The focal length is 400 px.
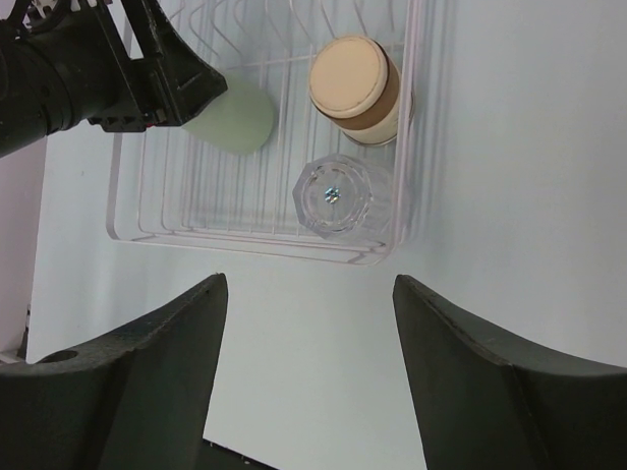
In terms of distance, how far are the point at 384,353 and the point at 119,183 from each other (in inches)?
17.38

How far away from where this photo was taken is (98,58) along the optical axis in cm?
26.6

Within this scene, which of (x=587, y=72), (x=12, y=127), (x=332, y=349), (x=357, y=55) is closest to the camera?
(x=12, y=127)

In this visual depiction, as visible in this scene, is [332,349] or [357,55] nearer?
[357,55]

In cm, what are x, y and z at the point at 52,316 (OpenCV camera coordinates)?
(-42.3, 13.3, 63.6)

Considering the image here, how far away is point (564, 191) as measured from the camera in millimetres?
328

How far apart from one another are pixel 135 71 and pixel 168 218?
27.3 centimetres

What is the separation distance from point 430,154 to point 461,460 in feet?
1.083

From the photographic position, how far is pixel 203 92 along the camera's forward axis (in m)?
0.337

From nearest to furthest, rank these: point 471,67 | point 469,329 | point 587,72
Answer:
point 469,329 < point 587,72 < point 471,67

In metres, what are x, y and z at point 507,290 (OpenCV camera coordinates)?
(0.169, 0.048, 0.344)

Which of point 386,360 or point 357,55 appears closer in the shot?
point 357,55

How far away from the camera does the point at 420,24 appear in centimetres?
39.0

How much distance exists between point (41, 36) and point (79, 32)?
22 mm

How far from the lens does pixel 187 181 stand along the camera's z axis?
0.518 meters

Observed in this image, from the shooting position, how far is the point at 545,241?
1.090ft

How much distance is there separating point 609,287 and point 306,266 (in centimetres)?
27.1

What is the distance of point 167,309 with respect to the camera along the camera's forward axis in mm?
107

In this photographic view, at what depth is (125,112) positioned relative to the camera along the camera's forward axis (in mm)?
297

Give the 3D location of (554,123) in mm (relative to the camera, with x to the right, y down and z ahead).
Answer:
(203, -94, 334)

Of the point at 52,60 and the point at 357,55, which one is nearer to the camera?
the point at 52,60

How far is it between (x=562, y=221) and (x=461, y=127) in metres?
0.119

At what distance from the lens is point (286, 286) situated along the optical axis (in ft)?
1.456
